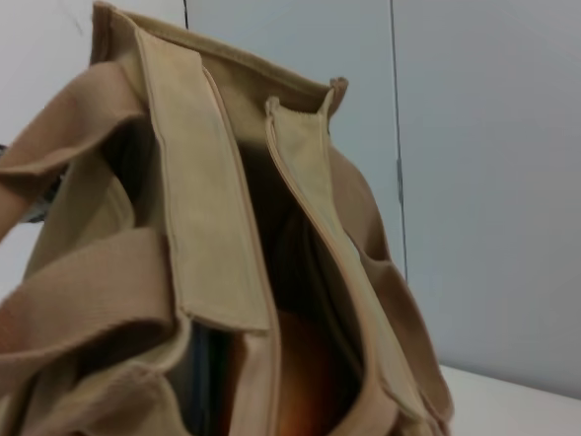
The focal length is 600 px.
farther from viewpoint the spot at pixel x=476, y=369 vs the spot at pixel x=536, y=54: the spot at pixel x=476, y=369
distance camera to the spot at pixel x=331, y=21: 65.1 cm
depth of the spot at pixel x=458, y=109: 55.8 cm
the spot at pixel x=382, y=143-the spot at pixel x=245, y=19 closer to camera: the spot at pixel x=382, y=143
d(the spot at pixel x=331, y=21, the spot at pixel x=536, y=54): 23.9 cm
